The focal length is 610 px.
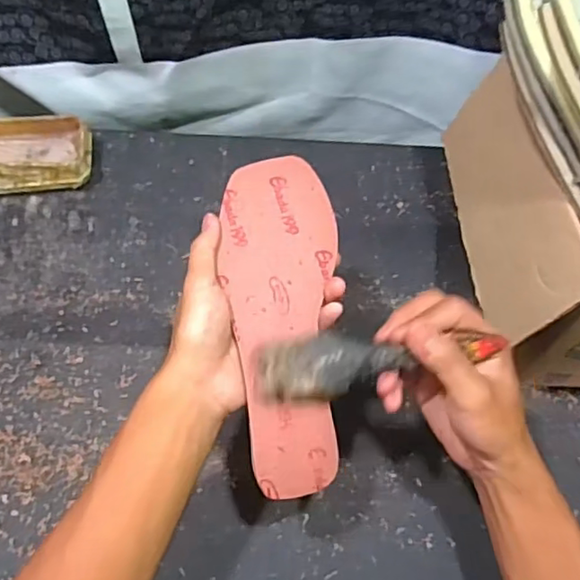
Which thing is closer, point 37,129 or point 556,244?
point 556,244

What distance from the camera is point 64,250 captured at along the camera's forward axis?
1.986 ft

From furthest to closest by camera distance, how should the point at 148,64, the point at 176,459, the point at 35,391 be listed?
the point at 148,64, the point at 35,391, the point at 176,459

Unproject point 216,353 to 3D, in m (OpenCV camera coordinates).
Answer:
(-0.046, 0.040, 0.383)

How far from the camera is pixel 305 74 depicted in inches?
32.49

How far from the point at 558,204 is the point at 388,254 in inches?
8.24

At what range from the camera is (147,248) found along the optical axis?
60.1cm

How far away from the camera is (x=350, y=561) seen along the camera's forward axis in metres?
0.467

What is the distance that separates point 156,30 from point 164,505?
22.21 inches

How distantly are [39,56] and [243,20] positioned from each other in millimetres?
255

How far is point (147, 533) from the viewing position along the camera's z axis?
362mm

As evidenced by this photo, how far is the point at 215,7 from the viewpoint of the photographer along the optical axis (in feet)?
2.321

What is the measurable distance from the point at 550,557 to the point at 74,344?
1.338 feet

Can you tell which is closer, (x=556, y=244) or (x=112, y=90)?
(x=556, y=244)

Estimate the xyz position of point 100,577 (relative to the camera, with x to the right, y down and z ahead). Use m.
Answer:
(-0.108, 0.164, 0.345)

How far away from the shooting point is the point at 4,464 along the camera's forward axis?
1.629ft

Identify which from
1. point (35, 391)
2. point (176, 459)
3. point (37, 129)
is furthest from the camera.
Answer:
point (37, 129)

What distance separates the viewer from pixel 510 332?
1.485ft

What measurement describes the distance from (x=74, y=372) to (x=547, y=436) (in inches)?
16.16

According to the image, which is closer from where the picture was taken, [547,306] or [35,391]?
[547,306]

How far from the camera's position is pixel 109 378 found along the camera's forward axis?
0.527 metres

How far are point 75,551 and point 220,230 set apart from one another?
218mm

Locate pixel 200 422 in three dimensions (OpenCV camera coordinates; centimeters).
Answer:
(-5.6, 8.3, 38.0)
